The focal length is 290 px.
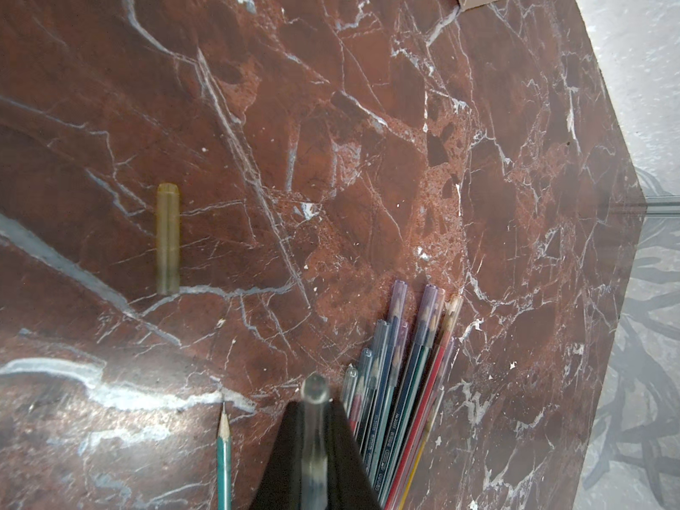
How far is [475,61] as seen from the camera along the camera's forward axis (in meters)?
0.257

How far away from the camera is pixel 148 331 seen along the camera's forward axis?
0.418 feet

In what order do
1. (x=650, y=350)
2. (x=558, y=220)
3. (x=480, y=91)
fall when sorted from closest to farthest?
1. (x=480, y=91)
2. (x=558, y=220)
3. (x=650, y=350)

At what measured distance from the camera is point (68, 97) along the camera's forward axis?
103 mm

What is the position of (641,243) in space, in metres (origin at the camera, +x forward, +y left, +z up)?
(0.689, -0.652, 0.023)

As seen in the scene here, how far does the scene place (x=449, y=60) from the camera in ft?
0.778

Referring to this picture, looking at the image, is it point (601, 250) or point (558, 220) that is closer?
point (558, 220)

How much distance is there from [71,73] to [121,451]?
0.156 metres

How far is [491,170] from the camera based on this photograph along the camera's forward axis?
0.952 feet

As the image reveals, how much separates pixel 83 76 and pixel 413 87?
0.197 metres

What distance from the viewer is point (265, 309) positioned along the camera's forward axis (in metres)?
0.162

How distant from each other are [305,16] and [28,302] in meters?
0.186

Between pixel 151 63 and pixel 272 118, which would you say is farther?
pixel 272 118

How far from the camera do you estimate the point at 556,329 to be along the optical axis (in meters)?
0.435

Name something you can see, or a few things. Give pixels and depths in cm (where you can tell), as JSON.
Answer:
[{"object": "clear cap", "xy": [313, 398]}, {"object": "marble floor", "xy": [84, 132], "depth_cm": 10.6}, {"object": "yellow cap", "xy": [167, 238], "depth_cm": 12.6}]

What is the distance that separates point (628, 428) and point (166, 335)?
855 millimetres

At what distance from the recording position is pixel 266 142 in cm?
15.3

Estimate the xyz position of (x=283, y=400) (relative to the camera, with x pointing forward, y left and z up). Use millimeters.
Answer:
(176, 36, -85)
